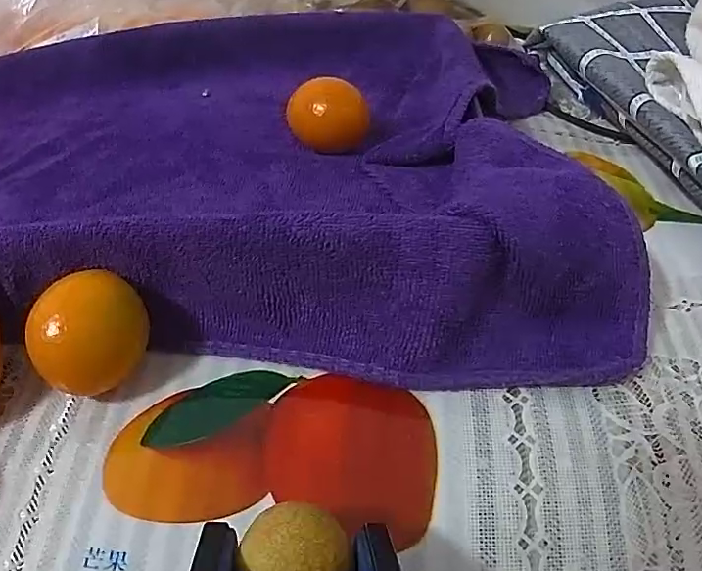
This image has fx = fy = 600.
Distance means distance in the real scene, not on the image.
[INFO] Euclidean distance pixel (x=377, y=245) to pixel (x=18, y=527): 5 inches
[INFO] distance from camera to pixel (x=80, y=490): 5 inches
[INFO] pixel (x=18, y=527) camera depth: 5 inches
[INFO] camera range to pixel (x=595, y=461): 5 inches
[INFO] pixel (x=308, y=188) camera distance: 9 inches
